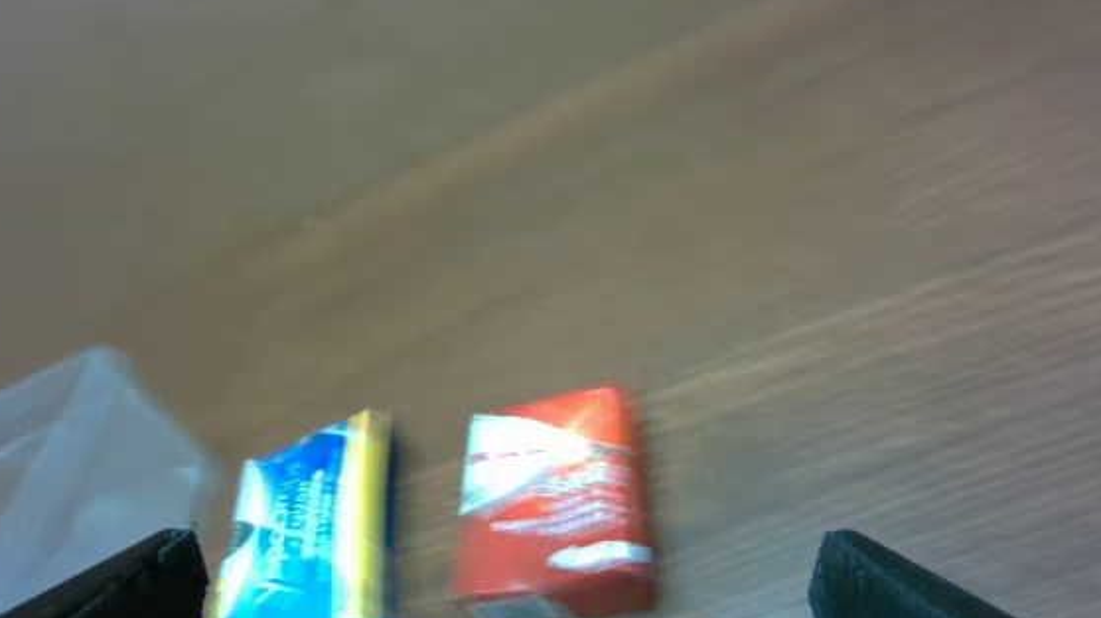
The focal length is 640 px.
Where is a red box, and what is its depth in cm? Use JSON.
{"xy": [555, 547], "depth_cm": 23.4}
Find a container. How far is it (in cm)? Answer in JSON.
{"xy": [64, 470], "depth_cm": 31.8}
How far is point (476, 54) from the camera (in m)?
0.573
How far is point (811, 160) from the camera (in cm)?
37.2
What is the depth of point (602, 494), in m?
0.240
